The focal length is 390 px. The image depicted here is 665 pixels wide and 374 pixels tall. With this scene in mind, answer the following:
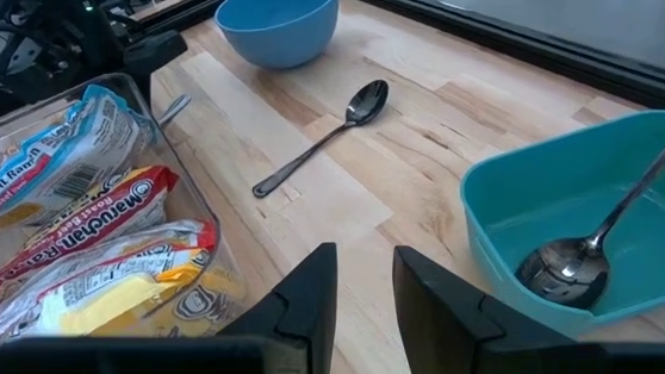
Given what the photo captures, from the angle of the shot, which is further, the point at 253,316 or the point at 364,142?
the point at 364,142

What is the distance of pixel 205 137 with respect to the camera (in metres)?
0.421

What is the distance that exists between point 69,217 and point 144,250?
8.8cm

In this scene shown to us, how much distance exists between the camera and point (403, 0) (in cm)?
51.7

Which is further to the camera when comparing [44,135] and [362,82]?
[362,82]

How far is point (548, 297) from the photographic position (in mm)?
215

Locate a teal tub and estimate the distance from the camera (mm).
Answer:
[515, 228], 273 mm

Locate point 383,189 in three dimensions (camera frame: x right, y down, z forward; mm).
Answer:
(42, 3, 323)

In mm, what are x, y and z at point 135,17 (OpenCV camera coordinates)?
(-345, -297, 678)

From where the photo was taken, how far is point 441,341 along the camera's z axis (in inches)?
2.78

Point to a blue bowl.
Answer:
[277,22]

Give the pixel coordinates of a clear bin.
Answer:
(181,174)

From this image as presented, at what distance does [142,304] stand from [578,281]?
223 mm

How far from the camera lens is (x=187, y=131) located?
0.438m

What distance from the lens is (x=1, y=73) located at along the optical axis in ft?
1.031

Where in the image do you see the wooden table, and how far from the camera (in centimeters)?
(427,157), 33.8 centimeters

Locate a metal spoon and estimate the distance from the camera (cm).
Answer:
(366, 103), 38.1 cm

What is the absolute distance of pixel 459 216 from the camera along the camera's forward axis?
0.291 meters

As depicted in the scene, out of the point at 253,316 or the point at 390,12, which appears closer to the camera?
the point at 253,316

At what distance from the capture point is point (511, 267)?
255mm

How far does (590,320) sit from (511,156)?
0.103 metres

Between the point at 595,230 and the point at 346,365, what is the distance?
0.189 metres
